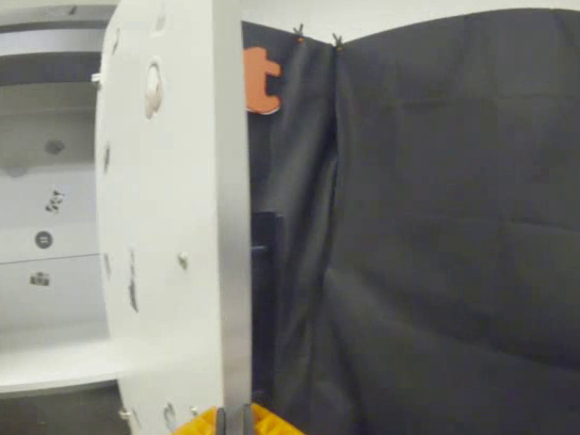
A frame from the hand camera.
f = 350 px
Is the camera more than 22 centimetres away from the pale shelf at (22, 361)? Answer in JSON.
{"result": true}
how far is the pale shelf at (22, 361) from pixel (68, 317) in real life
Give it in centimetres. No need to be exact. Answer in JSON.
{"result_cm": 23}
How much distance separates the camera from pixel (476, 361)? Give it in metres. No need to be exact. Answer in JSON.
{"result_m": 0.74}
